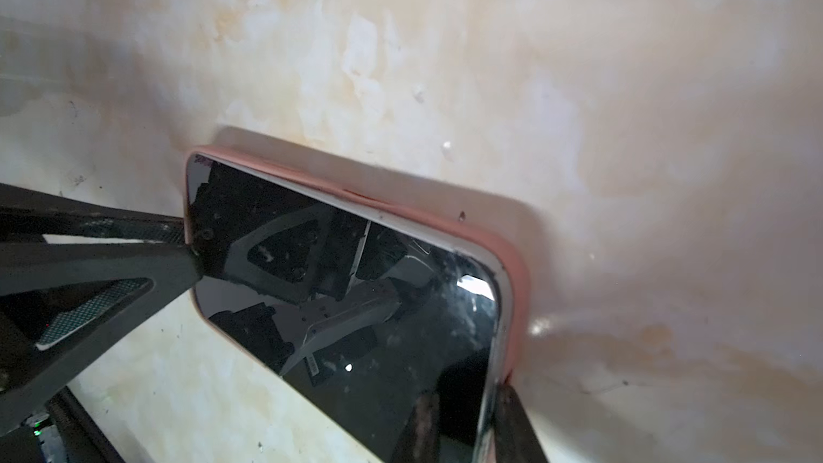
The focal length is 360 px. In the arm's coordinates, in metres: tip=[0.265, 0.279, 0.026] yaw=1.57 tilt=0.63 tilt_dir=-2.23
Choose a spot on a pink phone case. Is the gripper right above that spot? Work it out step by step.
Pink phone case: at (471, 233)
Where the gripper would land: (461, 406)
Offset right in the picture ≈ -0.004 m
Offset up in the picture ≈ 0.041 m
Picture right, in the arm's axes = (cos(yaw), sin(yaw)) = (cos(1.57), sin(1.57)) = (0.001, 1.000)
Picture up, in the arm's axes = (-sin(yaw), cos(yaw)) = (-1.000, 0.001)
Move = offset right * picture right + offset up * picture up = -0.004 * (0.001, 1.000) + 0.041 * (-1.000, 0.001) = (-0.041, -0.004) m
Target = tip + move = (0.265, 0.279) + (-0.041, -0.004) = (0.224, 0.275) m
Distance to move = sqrt((-0.041)^2 + (-0.004)^2) = 0.041 m
Lined up (within 0.02 m)? 0.041 >= 0.02, so no
